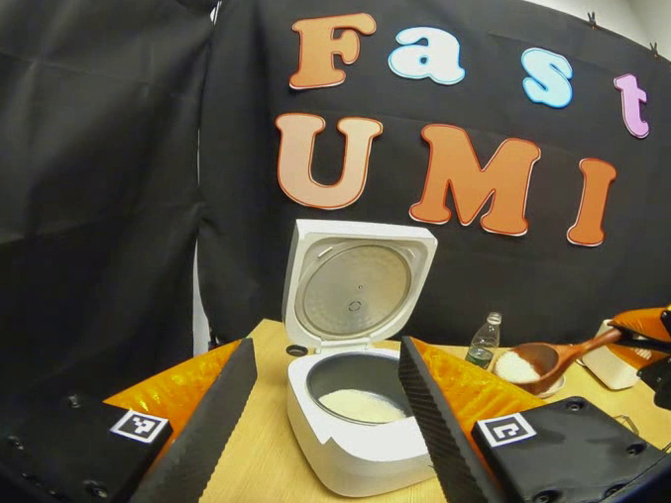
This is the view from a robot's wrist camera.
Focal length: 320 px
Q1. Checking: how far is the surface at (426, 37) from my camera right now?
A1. around 72.3 centimeters

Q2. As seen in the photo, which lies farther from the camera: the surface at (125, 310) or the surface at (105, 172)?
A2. the surface at (125, 310)

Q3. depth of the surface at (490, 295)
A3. around 87.2 centimeters

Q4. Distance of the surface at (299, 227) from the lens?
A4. around 41.4 centimeters

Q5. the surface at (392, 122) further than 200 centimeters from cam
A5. no

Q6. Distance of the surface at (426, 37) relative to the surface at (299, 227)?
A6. around 82.6 centimeters

